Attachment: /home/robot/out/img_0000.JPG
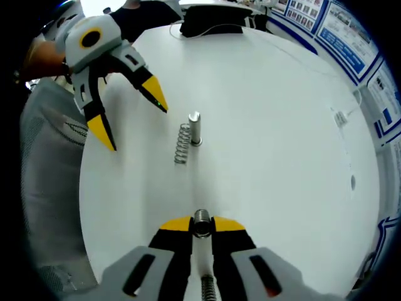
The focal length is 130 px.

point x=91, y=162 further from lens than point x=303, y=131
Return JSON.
{"value": false}
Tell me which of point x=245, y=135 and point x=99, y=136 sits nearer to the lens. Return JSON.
{"value": "point x=99, y=136"}
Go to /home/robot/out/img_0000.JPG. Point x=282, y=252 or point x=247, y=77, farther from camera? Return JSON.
{"value": "point x=247, y=77"}
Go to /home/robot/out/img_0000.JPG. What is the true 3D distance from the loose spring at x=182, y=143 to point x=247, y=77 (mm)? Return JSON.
{"value_mm": 190}
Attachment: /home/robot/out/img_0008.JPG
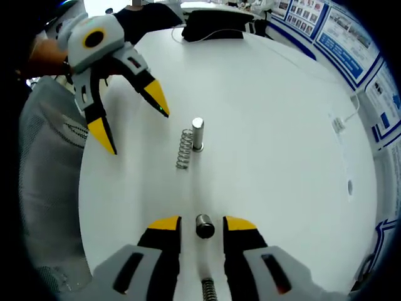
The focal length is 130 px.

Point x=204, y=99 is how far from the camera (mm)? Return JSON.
{"value_mm": 210}
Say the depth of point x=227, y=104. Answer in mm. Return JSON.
{"value_mm": 208}
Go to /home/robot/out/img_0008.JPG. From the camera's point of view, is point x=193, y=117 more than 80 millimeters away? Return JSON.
{"value": true}
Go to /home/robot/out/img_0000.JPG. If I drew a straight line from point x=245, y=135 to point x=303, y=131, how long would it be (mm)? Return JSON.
{"value_mm": 126}
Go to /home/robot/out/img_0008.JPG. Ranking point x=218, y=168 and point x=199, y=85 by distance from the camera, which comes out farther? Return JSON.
{"value": "point x=199, y=85"}
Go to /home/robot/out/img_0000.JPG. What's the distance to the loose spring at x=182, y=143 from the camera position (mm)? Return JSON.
{"value_mm": 172}
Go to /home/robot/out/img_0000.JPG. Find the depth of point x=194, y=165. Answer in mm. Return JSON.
{"value_mm": 166}
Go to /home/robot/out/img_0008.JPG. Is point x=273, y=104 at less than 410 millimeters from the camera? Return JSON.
{"value": true}
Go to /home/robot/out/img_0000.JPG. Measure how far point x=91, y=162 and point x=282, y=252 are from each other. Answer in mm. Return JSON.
{"value_mm": 332}
